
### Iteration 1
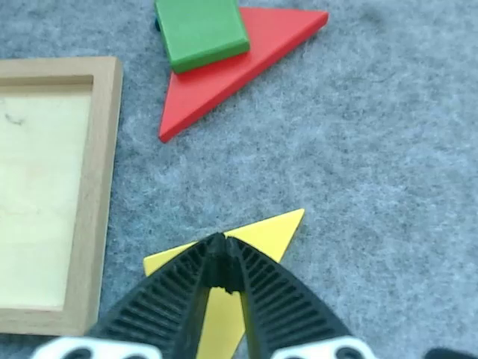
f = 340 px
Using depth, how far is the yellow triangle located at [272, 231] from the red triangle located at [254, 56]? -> About 7.6 cm, straight-line.
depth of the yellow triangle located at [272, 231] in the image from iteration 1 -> 13.4 cm.
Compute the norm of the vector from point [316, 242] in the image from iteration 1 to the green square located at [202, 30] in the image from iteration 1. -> roughly 10.0 cm

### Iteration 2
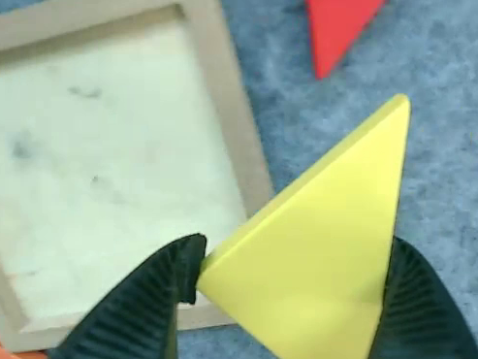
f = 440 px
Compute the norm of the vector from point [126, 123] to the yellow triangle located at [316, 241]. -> Straight line: 7.7 cm.
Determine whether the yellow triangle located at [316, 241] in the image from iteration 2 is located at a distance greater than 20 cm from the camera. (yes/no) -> No.
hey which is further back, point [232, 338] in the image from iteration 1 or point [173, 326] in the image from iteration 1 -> Point [232, 338] in the image from iteration 1 sits farther back.

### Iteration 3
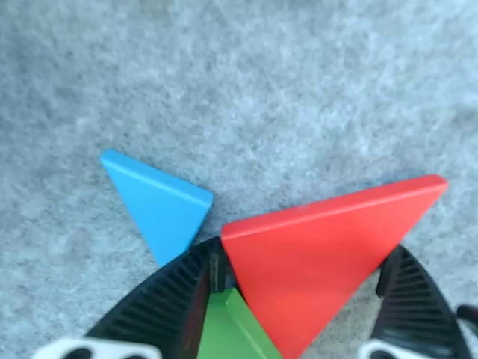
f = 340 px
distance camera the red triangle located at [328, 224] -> Maybe 9.7 cm.
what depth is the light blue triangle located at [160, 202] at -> Depth: 9.8 cm.
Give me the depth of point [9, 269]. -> Approximately 12.3 cm.
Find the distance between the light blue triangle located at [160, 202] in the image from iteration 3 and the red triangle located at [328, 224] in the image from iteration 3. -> Around 4.9 cm, point to point.

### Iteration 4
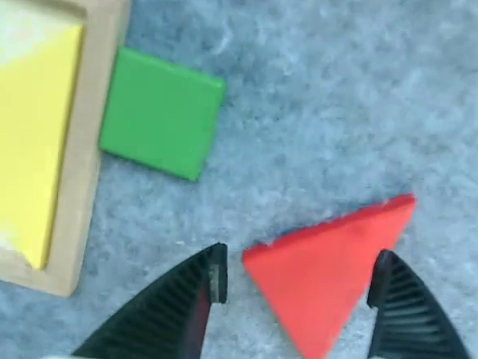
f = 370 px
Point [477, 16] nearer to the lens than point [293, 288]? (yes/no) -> Yes.
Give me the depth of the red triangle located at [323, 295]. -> Looks like 14.1 cm.
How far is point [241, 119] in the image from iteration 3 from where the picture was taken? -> The depth is 9.7 cm.

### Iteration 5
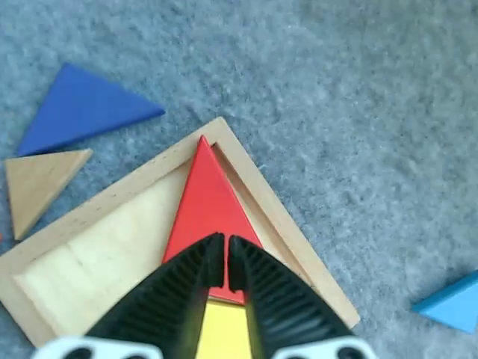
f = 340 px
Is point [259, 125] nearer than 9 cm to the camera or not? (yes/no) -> No.
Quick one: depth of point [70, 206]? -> Maybe 15.3 cm.
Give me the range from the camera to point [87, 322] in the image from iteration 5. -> 14.8 cm.
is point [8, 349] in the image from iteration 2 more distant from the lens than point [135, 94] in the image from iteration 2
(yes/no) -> Yes.

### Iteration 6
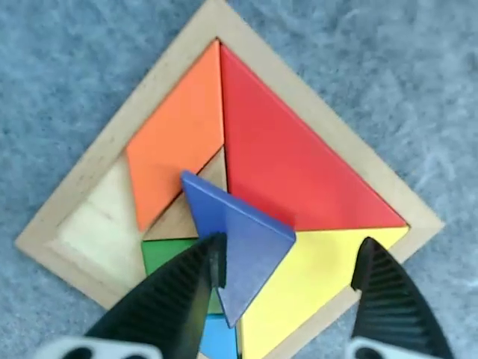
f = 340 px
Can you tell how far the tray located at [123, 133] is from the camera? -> I'd say 11.9 cm.
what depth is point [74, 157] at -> Maybe 12.9 cm.
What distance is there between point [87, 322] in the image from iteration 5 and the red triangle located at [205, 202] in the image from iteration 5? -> It comes to 7.3 cm.
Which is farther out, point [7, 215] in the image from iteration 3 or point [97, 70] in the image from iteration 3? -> Farther: point [7, 215] in the image from iteration 3
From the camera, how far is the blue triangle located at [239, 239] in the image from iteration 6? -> Depth: 12.0 cm.
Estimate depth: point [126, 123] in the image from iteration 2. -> Roughly 14.7 cm from the viewpoint.
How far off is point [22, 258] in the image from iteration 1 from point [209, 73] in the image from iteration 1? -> Best guess: 11.3 cm.
